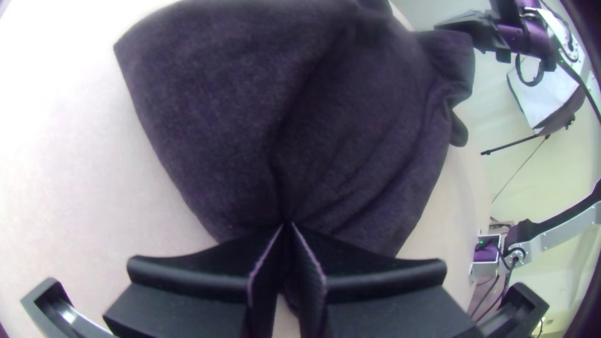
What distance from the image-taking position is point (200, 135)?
0.276 ft

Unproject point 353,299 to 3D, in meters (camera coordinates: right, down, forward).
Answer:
(0.014, 0.026, 0.037)

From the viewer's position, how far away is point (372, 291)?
0.036m

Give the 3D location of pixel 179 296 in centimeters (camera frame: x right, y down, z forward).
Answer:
(-2.3, 2.7, 3.8)

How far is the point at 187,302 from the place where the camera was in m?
0.037

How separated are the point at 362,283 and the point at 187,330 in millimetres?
35

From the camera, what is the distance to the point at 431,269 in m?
0.035

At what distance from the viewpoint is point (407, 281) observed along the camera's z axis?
1.40 inches

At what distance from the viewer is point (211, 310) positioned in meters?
0.036

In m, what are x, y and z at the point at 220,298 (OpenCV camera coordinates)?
(-0.013, 0.026, 0.038)

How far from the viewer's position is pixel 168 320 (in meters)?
0.031

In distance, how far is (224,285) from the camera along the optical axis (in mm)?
37

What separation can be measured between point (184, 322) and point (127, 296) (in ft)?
0.054

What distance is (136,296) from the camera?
34 millimetres
